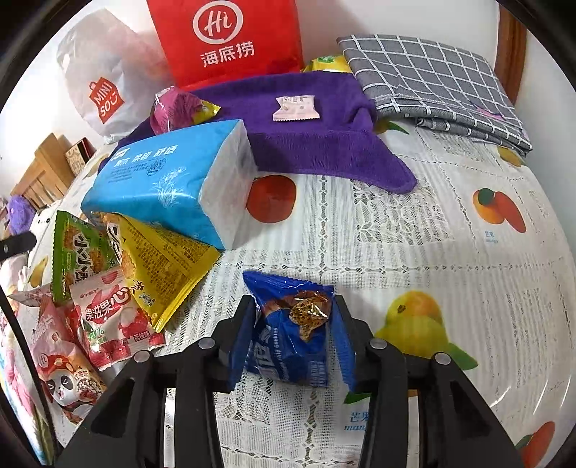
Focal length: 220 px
Could you work out the distance between the grey checked cloth at (432, 79) and the blue tissue pack at (162, 179)? Measure in metres. Leave out the unit.
Answer: 0.389
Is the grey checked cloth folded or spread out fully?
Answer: Folded
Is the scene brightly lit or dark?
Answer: Brightly lit
Between the spot at (111, 324) and the purple towel at (306, 122), which is at greater depth?
Answer: purple towel
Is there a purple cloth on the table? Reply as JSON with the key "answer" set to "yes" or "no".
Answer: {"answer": "yes"}
I'd like the distance from the camera to the spot at pixel (404, 106). Measure in metres. Leave out the unit.
Answer: 0.195
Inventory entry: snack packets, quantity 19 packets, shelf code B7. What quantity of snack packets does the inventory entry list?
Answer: 19 packets
